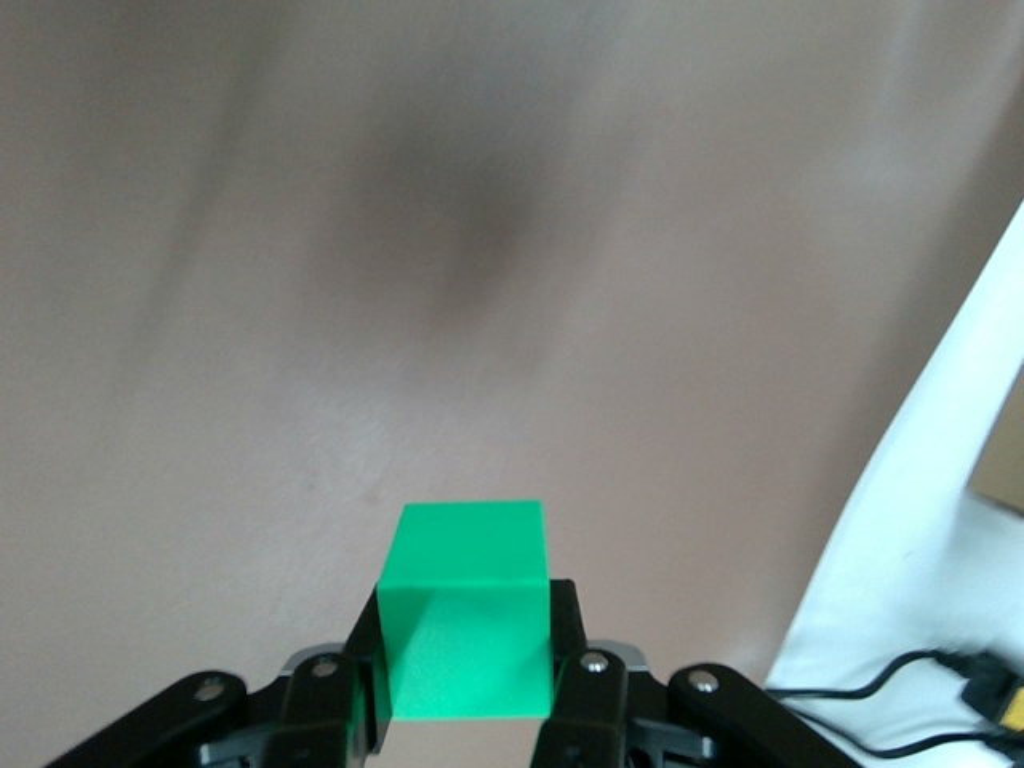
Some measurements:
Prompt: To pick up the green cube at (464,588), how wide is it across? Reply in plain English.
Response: Close to 3.4 cm.

